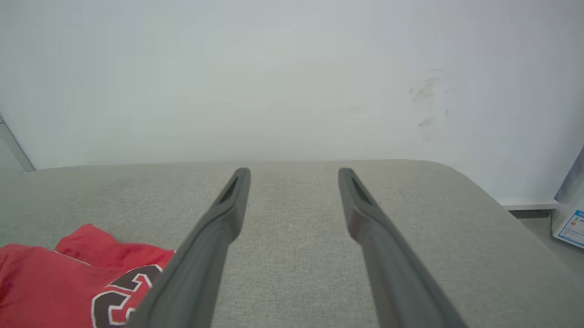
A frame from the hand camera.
Of the surface at (x=321, y=213) and the surface at (x=95, y=295), the one farther from the camera is the surface at (x=321, y=213).
The distance between the lens and the surface at (x=423, y=211) is 328 millimeters.
The surface at (x=372, y=213) appears at a camera distance of 77 millimeters.
The distance from the camera to the surface at (x=78, y=233) comes out to 274 millimeters.
From where the picture was taken, the surface at (x=505, y=109) is about 590 millimeters away.
